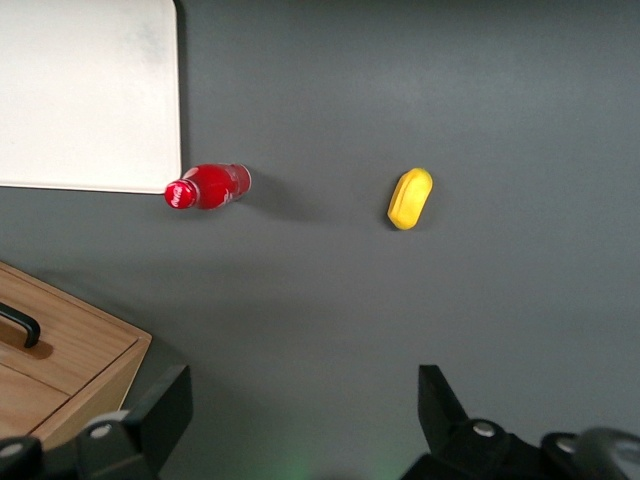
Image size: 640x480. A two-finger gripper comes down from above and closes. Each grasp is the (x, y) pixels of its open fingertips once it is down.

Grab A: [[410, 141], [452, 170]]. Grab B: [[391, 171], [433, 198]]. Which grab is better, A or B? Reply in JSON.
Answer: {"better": "B", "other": "misses"}

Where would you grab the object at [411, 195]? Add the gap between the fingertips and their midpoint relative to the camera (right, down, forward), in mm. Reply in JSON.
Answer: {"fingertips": [[387, 188], [426, 205]], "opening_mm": 58, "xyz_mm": [111, -59, 522]}

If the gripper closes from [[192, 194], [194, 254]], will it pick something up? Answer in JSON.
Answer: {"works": false, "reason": "finger_hits_object"}

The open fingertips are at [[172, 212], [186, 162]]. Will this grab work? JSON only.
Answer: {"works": true}

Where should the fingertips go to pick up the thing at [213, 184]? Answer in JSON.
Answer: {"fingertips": [[190, 165], [206, 215]]}

